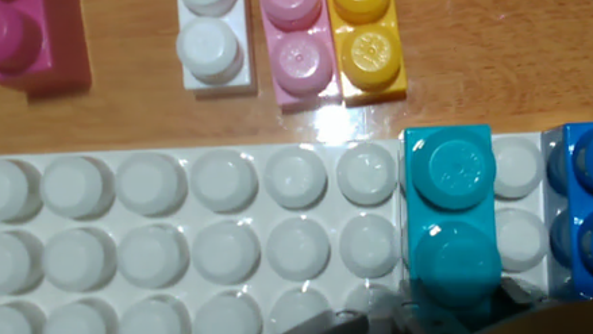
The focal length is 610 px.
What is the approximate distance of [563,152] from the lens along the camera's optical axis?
23.7 cm

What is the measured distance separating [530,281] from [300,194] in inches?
4.25

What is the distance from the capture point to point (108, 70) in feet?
1.032

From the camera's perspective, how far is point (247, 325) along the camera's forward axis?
0.264m

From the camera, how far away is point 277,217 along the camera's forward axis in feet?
0.903

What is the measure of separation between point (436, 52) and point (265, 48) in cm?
8.6

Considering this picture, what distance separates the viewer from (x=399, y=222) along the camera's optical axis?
0.876 feet

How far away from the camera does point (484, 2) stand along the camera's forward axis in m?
0.299

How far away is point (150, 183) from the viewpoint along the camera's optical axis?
0.884 ft

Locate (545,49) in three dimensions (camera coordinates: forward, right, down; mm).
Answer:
(295, 124, -59)

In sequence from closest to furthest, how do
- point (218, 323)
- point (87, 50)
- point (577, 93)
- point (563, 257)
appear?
point (563, 257)
point (218, 323)
point (577, 93)
point (87, 50)

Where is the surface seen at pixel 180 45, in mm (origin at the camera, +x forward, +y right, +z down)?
(274, -51, -53)

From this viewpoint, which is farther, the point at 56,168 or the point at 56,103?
the point at 56,103

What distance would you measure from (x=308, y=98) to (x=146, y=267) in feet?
0.338

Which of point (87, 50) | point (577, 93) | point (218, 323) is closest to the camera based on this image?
point (218, 323)

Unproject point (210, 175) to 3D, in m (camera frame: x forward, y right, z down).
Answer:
(0.269, -0.037, 0.003)

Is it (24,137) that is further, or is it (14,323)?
(24,137)

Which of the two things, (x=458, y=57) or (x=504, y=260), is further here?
(x=458, y=57)

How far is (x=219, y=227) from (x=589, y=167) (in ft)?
0.507

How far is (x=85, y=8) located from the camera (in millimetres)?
317

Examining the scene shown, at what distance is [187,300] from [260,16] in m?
0.141

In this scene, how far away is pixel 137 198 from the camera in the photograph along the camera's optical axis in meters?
0.270
